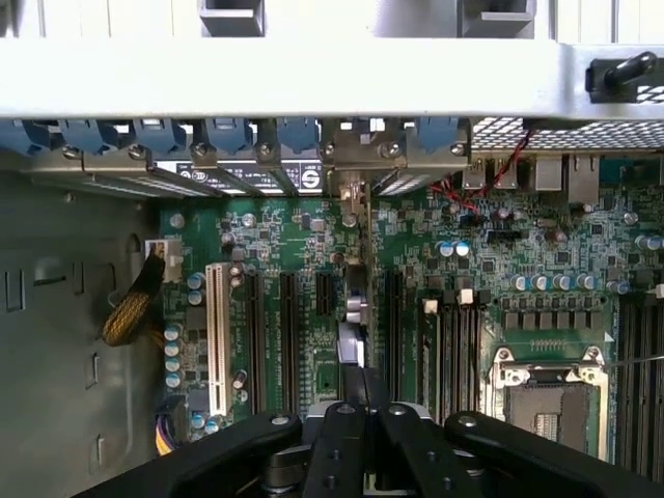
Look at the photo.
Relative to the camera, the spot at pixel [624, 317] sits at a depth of 245 millimeters.
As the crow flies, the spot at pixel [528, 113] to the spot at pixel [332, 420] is 85 millimeters.
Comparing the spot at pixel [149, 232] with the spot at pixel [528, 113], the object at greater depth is the spot at pixel [149, 232].
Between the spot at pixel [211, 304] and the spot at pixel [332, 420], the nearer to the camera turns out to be the spot at pixel [332, 420].
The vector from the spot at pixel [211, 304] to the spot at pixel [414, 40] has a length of 180 millimeters.
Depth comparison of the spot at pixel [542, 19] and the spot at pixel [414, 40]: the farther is the spot at pixel [542, 19].
